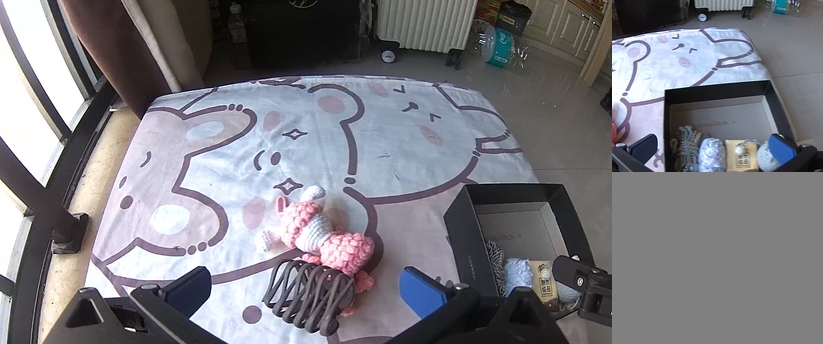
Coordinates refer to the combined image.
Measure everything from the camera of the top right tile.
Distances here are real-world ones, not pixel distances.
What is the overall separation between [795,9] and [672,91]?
1085mm

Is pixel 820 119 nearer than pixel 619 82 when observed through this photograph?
No

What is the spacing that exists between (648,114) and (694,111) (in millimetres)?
97

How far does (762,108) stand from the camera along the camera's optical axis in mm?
355

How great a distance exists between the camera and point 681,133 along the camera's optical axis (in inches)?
11.03

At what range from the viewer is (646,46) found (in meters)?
0.49

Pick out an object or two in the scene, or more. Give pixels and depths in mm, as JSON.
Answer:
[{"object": "black open box", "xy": [715, 93], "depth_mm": 324}, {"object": "light knitted ball", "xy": [765, 158], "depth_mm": 235}, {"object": "yellow packet", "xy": [741, 160], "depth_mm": 255}]

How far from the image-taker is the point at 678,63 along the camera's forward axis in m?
0.44

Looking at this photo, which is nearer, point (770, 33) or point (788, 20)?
point (770, 33)

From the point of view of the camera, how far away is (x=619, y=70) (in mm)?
425

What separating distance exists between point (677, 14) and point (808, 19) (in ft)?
3.00

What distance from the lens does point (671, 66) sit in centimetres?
43.8

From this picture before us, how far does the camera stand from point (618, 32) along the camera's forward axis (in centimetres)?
81.8

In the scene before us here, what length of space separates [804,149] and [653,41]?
0.52 metres

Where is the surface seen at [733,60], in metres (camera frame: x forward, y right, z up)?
(0.456, 0.043, 0.067)

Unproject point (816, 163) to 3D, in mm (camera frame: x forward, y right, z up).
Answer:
(73, 52, -40)

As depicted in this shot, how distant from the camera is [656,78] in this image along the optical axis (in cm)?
40.7

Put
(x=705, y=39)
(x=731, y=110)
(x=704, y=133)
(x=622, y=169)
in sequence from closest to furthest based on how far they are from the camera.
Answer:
(x=622, y=169), (x=704, y=133), (x=731, y=110), (x=705, y=39)
